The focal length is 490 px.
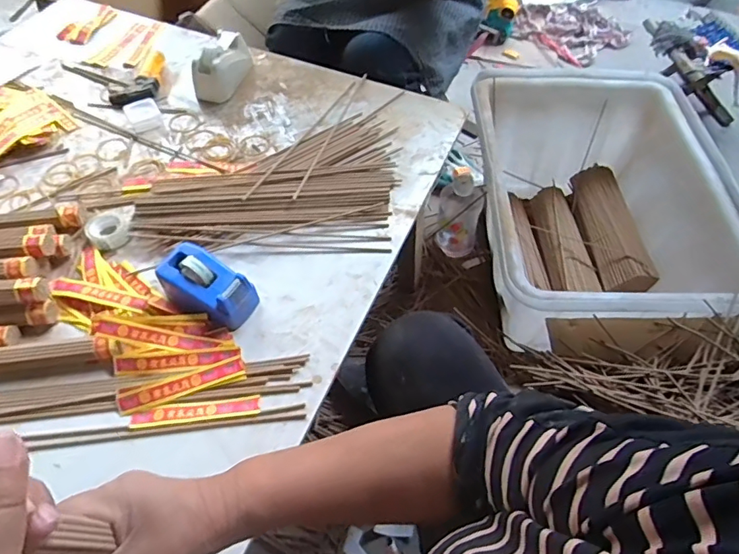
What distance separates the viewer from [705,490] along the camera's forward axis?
0.193m

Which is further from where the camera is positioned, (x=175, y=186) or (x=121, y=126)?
(x=121, y=126)

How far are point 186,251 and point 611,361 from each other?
0.608 metres

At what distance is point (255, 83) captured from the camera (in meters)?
0.803

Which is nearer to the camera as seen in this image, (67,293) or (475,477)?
(475,477)

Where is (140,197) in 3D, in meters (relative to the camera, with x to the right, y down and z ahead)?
(-0.287, -0.100, 0.635)

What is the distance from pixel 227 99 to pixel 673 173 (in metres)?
0.840

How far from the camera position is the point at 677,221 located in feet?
3.014

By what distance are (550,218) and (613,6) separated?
1.202m

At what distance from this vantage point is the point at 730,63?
4.043 ft

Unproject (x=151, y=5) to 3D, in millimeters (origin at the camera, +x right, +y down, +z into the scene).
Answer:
(-531, -664, 1232)

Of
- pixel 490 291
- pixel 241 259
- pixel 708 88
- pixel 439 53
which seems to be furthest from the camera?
pixel 708 88

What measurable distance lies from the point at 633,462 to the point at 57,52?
3.262ft

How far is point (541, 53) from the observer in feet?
5.094

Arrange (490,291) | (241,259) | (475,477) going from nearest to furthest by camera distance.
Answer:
(475,477) < (241,259) < (490,291)

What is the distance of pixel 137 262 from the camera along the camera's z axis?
1.954ft

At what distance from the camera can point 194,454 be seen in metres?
0.477

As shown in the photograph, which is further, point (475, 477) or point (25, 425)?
point (25, 425)

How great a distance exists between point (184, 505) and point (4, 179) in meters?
0.577

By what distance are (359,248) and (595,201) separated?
675mm

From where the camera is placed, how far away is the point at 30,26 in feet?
2.905

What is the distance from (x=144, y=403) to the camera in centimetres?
49.8

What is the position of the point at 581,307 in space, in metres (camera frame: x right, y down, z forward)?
(0.314, 0.045, 0.715)
